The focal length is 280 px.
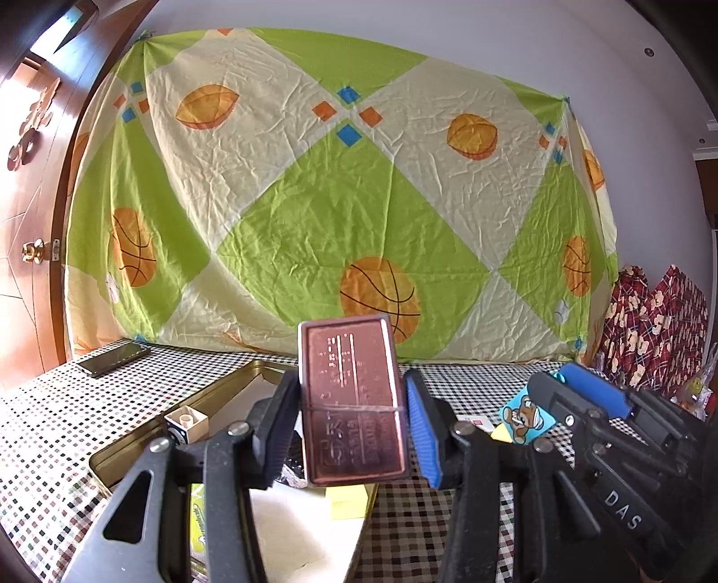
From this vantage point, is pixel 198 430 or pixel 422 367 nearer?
pixel 198 430

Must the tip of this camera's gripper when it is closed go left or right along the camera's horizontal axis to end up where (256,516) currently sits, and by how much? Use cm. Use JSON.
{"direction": "left", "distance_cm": 7.1}

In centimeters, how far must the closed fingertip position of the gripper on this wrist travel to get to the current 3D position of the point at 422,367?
43.7

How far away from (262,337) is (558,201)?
0.76 m

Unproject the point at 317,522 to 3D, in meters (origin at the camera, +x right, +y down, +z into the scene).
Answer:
(-0.026, 0.163, 0.159)

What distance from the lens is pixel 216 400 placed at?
0.909 ft

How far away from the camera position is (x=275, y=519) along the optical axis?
0.15 m

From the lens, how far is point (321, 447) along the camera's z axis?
95mm

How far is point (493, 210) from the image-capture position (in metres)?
0.49

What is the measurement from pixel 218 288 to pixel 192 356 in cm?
14.2

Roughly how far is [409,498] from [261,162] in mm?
527

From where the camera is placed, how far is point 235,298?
48.1 cm

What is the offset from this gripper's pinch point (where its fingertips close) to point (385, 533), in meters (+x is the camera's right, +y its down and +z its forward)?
(0.027, 0.139, 0.025)

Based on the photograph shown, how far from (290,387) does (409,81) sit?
24.41 inches

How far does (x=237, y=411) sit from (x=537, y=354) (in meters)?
0.64

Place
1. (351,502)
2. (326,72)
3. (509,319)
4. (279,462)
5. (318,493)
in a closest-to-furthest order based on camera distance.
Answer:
1. (279,462)
2. (351,502)
3. (318,493)
4. (326,72)
5. (509,319)

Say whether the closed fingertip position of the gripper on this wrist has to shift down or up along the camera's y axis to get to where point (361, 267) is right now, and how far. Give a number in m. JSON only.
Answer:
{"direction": "up", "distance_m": 0.104}

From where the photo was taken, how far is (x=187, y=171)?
40.3 cm

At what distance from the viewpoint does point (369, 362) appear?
11.1 cm

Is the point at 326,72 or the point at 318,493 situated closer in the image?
the point at 318,493

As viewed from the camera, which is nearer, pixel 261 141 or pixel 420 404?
pixel 420 404

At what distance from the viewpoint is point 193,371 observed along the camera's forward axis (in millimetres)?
401

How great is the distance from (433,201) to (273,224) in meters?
0.30

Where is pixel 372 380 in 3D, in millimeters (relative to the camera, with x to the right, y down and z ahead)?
(9, 30, 108)

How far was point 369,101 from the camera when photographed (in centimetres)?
42.6

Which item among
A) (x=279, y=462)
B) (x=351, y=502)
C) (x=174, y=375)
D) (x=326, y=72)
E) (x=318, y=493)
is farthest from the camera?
(x=326, y=72)

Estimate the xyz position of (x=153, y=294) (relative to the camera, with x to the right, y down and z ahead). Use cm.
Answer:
(-38.8, -2.4, 43.8)
